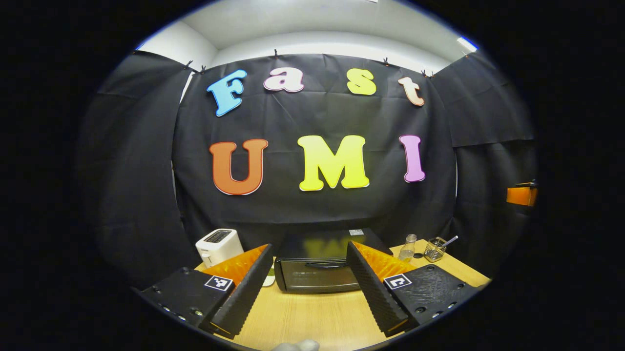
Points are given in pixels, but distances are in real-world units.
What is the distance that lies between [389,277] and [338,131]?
0.74 meters

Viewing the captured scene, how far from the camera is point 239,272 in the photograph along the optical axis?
0.08 m

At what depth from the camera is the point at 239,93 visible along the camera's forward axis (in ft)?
2.17

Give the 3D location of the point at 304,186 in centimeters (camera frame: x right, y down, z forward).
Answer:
(-2.9, 3.8, 69.1)

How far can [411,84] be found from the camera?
68.7 centimetres

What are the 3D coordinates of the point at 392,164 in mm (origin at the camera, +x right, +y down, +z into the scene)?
(408, -85, 703)

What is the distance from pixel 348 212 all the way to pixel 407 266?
2.074ft

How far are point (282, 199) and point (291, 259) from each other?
0.37 meters

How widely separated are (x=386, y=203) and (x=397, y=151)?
0.30m

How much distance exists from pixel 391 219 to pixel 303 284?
0.57 metres

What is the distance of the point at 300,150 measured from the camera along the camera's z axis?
2.284ft

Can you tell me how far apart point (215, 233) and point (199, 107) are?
0.74 m

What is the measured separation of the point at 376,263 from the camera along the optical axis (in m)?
0.09

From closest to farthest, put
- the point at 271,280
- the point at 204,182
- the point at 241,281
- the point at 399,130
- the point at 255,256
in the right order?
1. the point at 241,281
2. the point at 255,256
3. the point at 271,280
4. the point at 204,182
5. the point at 399,130

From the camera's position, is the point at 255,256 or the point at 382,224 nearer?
the point at 255,256

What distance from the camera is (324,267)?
12.71 inches

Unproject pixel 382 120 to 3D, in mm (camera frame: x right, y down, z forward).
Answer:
(383, -357, 723)

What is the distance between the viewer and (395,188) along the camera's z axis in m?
0.70

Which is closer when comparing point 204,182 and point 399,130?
point 204,182

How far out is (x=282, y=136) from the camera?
694 millimetres

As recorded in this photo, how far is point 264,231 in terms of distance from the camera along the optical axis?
2.175ft

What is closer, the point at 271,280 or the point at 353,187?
the point at 271,280

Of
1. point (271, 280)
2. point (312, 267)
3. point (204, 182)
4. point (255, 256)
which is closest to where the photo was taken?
point (255, 256)
